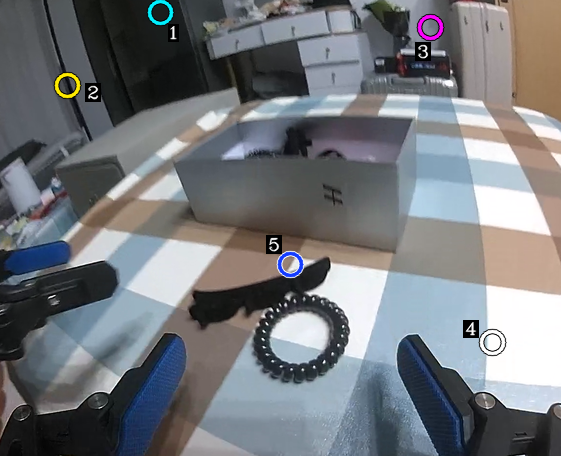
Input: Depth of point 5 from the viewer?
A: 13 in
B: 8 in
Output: B
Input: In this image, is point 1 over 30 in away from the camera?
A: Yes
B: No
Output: A
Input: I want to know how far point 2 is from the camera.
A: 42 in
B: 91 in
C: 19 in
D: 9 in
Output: B
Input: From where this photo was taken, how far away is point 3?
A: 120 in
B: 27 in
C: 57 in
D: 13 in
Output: C
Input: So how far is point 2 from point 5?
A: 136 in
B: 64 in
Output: A
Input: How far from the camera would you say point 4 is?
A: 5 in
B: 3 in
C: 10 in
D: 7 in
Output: A
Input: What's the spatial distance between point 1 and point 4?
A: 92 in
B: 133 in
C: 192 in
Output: A
